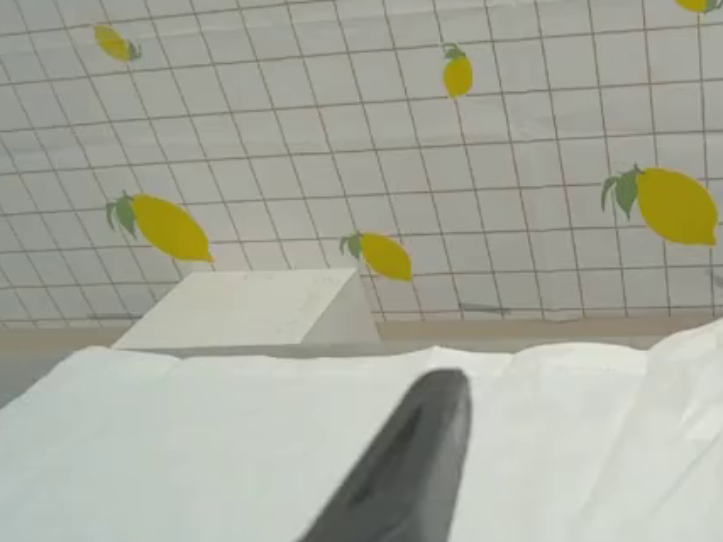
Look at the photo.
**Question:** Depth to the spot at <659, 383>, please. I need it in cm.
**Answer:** 32.4

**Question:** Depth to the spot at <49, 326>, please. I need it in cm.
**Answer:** 125.5

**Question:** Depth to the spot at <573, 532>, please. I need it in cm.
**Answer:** 26.6

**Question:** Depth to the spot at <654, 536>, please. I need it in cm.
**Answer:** 25.3

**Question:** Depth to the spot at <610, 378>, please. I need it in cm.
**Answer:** 34.0

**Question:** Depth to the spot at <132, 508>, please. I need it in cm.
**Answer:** 34.8

